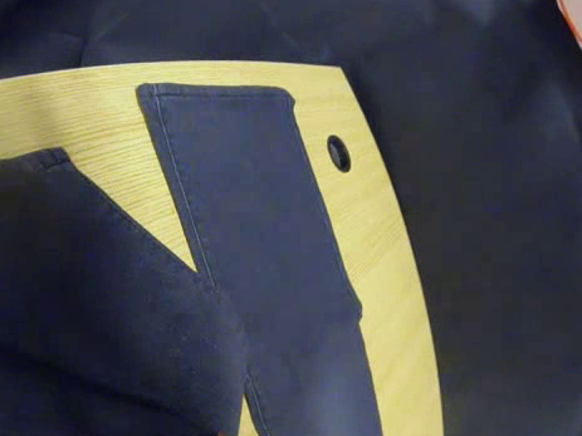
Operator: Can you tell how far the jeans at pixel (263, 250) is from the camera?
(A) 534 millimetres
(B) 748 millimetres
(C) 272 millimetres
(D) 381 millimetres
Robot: (D)
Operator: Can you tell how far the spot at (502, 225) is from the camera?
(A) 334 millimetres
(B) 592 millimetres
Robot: (B)
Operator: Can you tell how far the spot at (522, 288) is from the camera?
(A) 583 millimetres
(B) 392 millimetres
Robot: (A)
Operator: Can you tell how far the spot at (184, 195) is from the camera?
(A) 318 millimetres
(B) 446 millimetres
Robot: (A)
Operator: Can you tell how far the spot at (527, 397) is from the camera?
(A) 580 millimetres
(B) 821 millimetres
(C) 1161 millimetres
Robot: (A)
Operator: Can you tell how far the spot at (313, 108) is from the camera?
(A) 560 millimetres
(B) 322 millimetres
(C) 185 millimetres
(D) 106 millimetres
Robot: (A)
